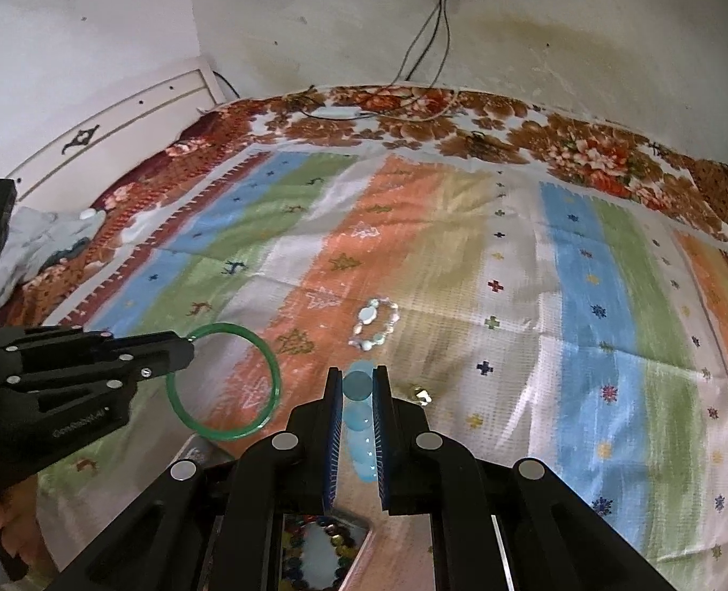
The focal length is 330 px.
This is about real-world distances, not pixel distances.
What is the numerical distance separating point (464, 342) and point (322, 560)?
0.787 ft

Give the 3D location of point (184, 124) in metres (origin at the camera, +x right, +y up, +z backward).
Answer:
(-0.632, 0.608, -0.927)

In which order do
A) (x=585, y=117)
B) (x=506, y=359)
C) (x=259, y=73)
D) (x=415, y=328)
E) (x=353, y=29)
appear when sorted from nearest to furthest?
1. (x=506, y=359)
2. (x=415, y=328)
3. (x=585, y=117)
4. (x=353, y=29)
5. (x=259, y=73)

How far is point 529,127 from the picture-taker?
69.8 centimetres

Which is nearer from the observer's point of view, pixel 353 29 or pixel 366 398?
pixel 366 398

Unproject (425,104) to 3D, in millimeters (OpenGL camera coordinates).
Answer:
(176, 549, -821)

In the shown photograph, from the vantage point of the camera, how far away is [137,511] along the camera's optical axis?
4.4 centimetres

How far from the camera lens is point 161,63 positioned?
30.89 inches

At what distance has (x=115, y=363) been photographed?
118 millimetres

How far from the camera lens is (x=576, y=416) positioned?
0.804 feet

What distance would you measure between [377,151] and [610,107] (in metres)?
0.742

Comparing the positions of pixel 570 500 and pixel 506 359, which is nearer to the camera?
pixel 570 500

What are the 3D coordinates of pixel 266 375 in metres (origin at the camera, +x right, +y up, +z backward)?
(-0.096, -0.078, -0.308)

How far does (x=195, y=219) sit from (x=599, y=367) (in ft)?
2.133

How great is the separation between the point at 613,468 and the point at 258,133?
3.375 feet

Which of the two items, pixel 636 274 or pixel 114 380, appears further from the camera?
pixel 636 274

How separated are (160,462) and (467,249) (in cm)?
43.2

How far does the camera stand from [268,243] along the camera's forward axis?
45.9 cm

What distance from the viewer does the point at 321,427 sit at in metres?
0.082

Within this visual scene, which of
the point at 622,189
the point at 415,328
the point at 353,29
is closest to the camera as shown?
the point at 415,328

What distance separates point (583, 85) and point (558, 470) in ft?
3.245

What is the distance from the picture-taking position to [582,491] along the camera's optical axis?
7.73 inches

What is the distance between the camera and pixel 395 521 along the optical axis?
20.3 cm
